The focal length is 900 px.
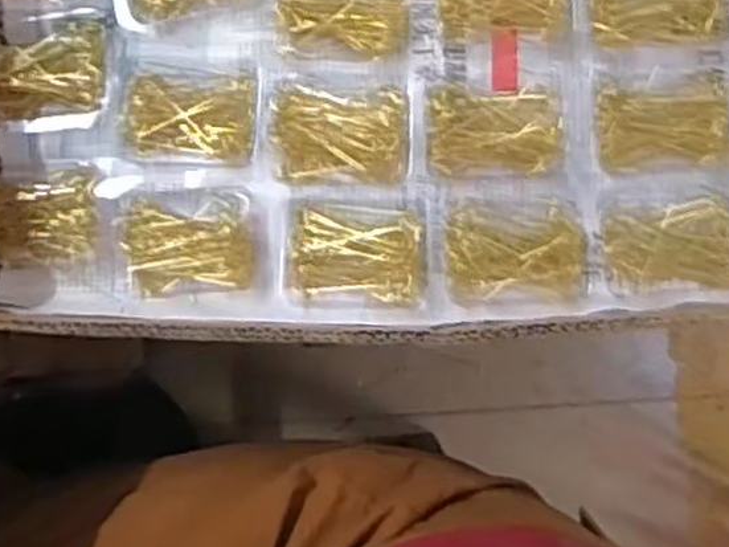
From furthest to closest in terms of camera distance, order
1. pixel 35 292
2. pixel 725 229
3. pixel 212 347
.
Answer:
pixel 212 347 > pixel 35 292 > pixel 725 229

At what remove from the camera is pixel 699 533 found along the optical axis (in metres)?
1.121

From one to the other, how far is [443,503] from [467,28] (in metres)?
0.263

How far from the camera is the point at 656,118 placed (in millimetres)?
470

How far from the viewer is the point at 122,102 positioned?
1.611 feet

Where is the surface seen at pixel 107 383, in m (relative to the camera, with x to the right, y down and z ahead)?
(-0.237, 0.100, 0.842)

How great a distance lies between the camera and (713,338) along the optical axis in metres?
1.108

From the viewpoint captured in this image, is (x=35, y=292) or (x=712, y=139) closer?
(x=712, y=139)

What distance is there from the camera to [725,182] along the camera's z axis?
486 mm

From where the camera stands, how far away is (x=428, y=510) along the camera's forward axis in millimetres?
507

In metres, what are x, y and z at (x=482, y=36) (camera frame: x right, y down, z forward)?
(0.066, -0.133, 0.495)

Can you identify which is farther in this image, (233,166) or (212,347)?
(212,347)

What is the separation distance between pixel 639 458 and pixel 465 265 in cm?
75.9

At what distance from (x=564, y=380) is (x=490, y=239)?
27.90 inches

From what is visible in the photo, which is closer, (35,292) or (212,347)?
(35,292)

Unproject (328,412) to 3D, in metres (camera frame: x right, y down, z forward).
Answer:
(-0.044, 0.168, 1.118)

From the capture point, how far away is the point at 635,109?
47.1 cm

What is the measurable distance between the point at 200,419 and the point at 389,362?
243 millimetres

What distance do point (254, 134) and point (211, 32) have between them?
0.226 ft

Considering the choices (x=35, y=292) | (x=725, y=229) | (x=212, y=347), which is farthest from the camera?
(x=212, y=347)

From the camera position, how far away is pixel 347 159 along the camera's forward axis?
18.87 inches

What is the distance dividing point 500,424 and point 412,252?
0.710 metres

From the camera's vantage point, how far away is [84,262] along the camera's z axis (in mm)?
498
